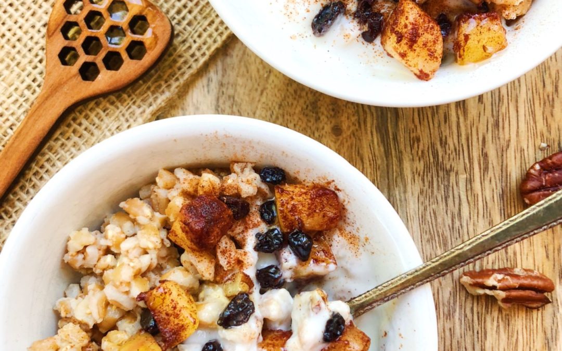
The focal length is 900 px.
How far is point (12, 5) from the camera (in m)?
0.30
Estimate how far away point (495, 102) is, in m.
0.31
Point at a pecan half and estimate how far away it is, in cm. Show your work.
Location: (510, 286)
Opposite edges: (460, 279), (553, 289)
Apparent size = sqrt((553 - 460)**2 + (289 - 279)**2) = 94 px
Real size ~ 3.1 cm
Depth = focal length * real size / apparent size = 900 * 3.1 / 94 = 29.7 cm
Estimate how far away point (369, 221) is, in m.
0.27
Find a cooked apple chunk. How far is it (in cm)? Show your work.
Location: (172, 312)
Opposite edges: (159, 285), (184, 339)
Apparent size = sqrt((184 - 159)**2 + (339 - 285)**2) = 60 px
Real size ~ 1.7 cm
Depth = focal length * real size / apparent size = 900 * 1.7 / 60 = 25.5 cm
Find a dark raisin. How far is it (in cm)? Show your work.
Location: (237, 311)
Opposite edges: (221, 326), (248, 295)
Apparent size = sqrt((248 - 221)**2 + (326 - 295)**2) = 41 px
Real size ~ 1.2 cm
Depth = focal length * real size / apparent size = 900 * 1.2 / 41 = 26.3 cm
